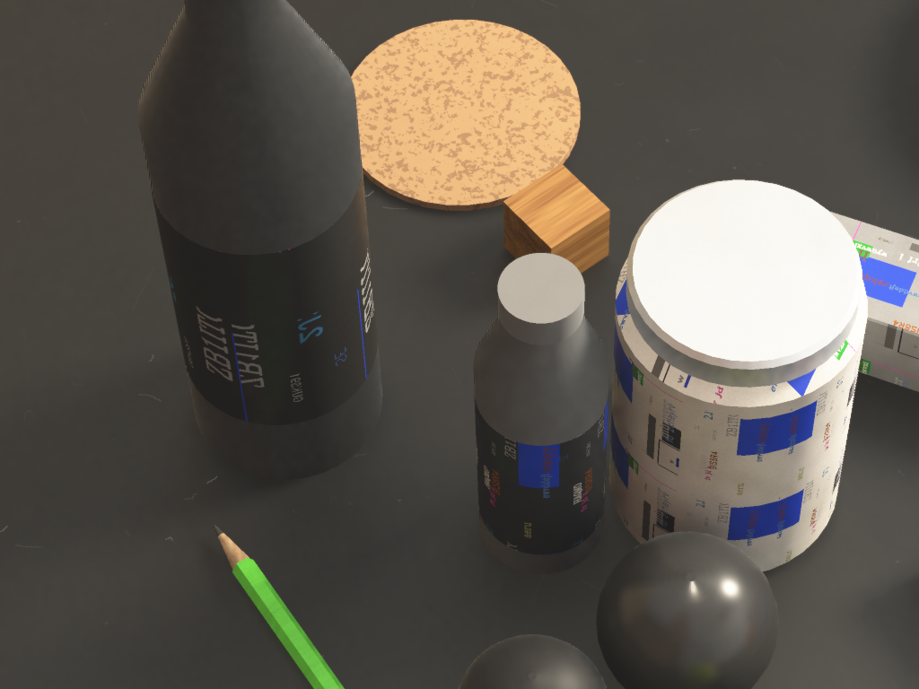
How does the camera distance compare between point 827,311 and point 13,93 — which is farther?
point 13,93

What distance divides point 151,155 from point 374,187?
23.3cm

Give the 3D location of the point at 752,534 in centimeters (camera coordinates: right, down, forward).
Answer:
(10.9, 7.1, 101.2)

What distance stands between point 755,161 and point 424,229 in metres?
0.145

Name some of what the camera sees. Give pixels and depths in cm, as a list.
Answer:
- cube [557, 220]: 110.5 cm
- coaster [463, 114]: 117.3 cm

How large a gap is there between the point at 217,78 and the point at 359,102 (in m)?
0.282

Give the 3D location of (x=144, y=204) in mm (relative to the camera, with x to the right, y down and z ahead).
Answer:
(-134, -59, 1154)

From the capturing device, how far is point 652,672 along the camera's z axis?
97.0cm

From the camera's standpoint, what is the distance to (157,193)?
0.953 meters

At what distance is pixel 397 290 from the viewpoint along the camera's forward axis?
44.31 inches

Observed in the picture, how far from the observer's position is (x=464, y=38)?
3.929 ft

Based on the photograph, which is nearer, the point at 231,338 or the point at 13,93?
the point at 231,338

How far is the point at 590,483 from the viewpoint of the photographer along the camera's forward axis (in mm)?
1006

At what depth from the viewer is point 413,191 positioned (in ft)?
3.772

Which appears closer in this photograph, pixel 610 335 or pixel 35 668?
pixel 35 668

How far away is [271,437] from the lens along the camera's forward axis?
104.9cm

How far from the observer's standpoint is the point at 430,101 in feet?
3.863

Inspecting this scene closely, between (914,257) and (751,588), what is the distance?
0.590 feet
